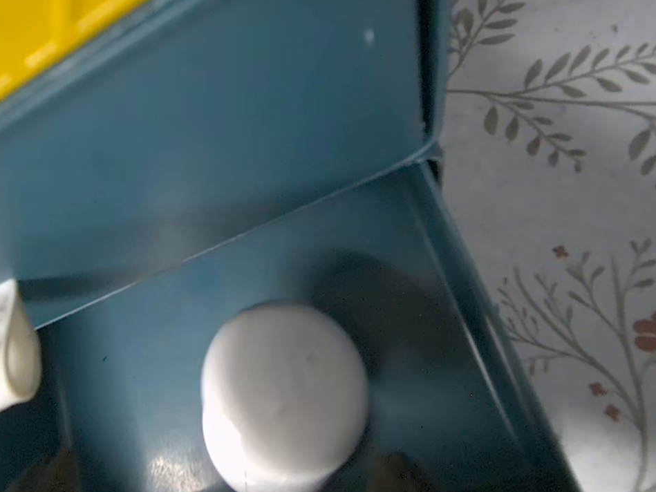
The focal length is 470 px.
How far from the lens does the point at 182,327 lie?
0.19 meters

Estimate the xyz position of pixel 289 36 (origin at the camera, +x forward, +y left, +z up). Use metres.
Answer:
(0.049, 0.004, 0.021)

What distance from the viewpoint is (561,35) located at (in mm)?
181

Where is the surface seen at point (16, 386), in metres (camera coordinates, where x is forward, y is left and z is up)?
(0.079, 0.058, -0.025)

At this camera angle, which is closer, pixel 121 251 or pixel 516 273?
pixel 121 251

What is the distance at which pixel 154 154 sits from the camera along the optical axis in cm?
6.1

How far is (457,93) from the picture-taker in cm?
18.6

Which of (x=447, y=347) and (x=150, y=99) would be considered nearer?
(x=150, y=99)

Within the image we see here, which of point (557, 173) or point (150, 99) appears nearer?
point (150, 99)

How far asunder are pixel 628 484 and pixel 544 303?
50mm

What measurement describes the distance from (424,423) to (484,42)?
13.1 cm

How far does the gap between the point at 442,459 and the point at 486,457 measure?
0.01 m

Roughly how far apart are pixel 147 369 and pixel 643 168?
192 mm

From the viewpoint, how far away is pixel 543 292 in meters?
0.17

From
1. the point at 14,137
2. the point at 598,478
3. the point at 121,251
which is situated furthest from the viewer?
the point at 598,478

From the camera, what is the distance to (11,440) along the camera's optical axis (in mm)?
166

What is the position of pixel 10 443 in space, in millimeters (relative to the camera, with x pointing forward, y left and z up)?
(166, 125, -73)

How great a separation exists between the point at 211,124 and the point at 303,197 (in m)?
0.04

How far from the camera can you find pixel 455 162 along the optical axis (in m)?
0.18

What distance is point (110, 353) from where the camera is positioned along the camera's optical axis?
0.646ft

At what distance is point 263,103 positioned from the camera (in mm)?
60

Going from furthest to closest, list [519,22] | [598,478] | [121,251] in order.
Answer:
[519,22] > [598,478] > [121,251]

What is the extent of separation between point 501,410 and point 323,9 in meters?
0.15
